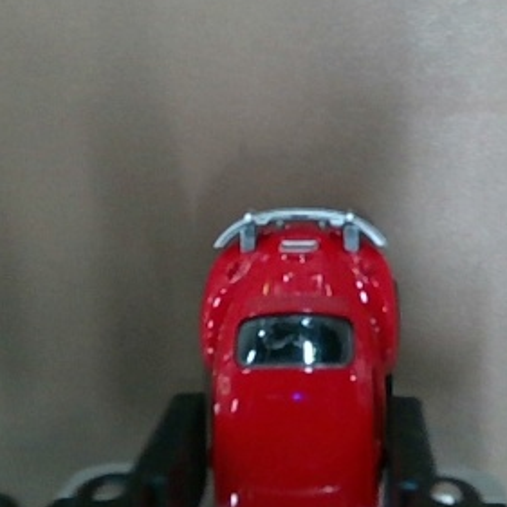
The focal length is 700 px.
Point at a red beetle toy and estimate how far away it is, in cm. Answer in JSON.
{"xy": [300, 307], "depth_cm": 14.1}
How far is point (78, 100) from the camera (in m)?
0.171
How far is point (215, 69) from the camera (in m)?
0.171
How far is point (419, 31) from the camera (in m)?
0.171
